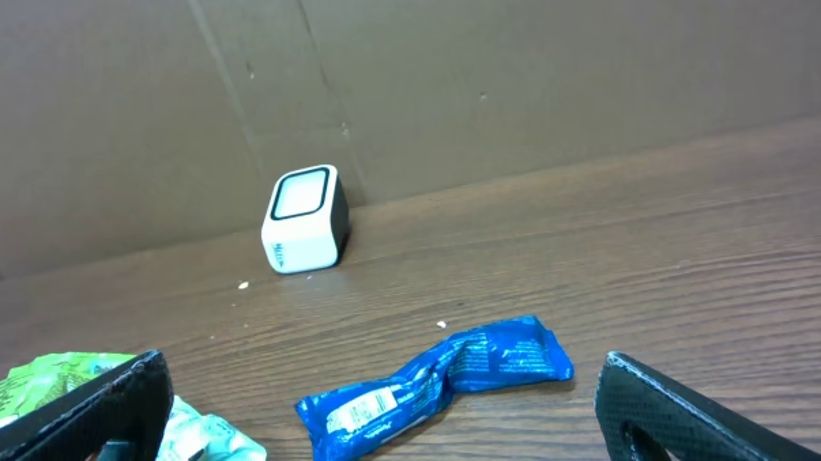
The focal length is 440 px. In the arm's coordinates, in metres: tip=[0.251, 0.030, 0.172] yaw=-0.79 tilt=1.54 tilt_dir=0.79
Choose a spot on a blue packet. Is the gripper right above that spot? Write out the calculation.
Blue packet: pixel (504, 354)
Spot straight below the gripper: below the image
Offset right in the image ≈ 0.039 m
Offset up in the image ≈ 0.157 m
Image right, in the arm's axes = (cos(yaw), sin(yaw)) = (cos(-0.79), sin(-0.79)) = (0.704, -0.710)
Image up, in the arm's axes = (-sin(yaw), cos(yaw)) = (0.710, 0.704)
Move = offset right × image right + offset up × image up = 0.039 × (0.704, -0.710) + 0.157 × (0.710, 0.704) = (0.139, 0.083) m
Target = tip + move = (0.251, 0.030) + (0.139, 0.083) = (0.390, 0.113) m
Distance to move = √(0.139² + 0.083²) = 0.162 m
Lined up (within 0.02 m)? 0.162 ≥ 0.02, so no
